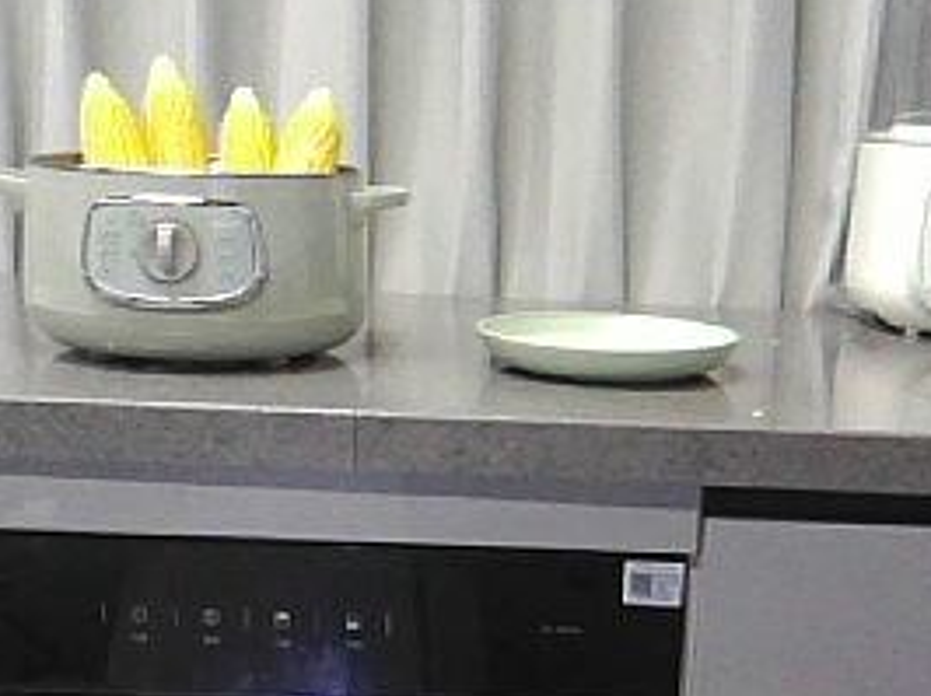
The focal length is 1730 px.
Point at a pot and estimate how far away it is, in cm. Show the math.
Position in the image: (162, 267)
Edge pixels: (22, 253), (364, 271)
Span in the image = √((364 - 22)² + (271 - 253)²) = 342 px
Actual span ≈ 25.7 cm
Distance = focal length × actual span / span in the image = 1730 × 25.7 / 342 = 130.0 cm
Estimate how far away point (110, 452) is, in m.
1.127
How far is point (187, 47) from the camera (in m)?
1.624
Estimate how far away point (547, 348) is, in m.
1.226
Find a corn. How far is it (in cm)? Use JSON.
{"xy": [313, 145], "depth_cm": 128.8}
